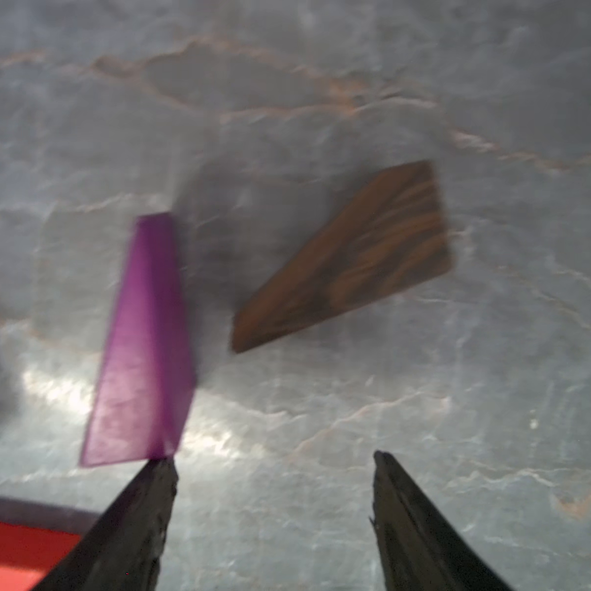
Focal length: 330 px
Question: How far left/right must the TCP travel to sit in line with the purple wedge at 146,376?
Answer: Should be 3.1 centimeters to the left.

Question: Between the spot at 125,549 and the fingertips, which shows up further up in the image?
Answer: The fingertips are further up in the image.

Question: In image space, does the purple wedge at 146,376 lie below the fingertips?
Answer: No.

